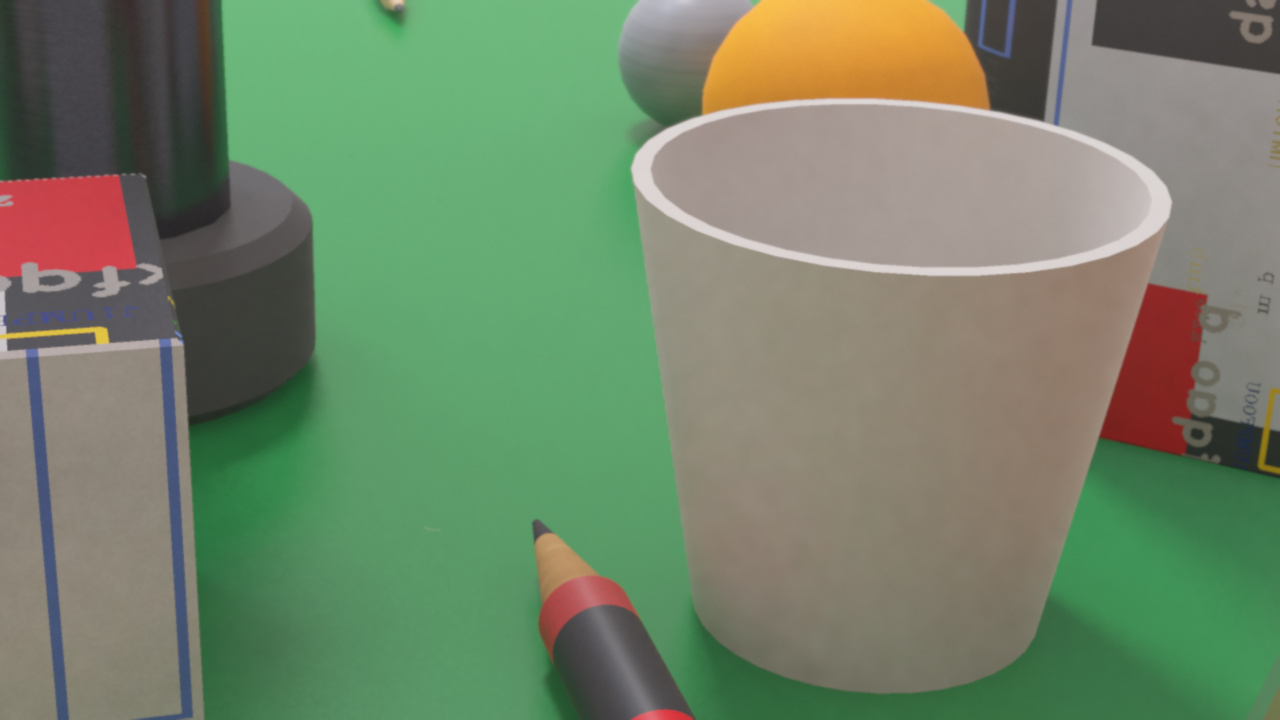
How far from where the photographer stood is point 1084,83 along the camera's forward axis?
0.424m

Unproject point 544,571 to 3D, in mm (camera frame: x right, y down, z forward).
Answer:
(-16, 35, 371)

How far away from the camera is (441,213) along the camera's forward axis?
55.9 centimetres

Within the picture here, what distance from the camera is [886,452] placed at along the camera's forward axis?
13.11 inches

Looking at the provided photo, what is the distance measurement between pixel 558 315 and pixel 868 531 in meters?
0.171

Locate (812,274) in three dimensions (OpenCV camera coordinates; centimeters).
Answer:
(2.5, -1.2, 32.0)

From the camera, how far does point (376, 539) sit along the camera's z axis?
1.315 feet

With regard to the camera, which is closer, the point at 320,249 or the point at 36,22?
the point at 36,22

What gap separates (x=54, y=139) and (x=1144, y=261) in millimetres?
211

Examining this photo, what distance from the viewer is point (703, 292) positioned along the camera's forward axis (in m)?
0.334

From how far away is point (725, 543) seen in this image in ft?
1.172

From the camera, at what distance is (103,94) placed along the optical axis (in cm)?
42.2

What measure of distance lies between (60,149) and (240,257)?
40 mm

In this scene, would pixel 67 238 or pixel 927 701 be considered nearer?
pixel 67 238

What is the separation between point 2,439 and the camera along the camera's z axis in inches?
11.81

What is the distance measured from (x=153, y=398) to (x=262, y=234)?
0.468 feet
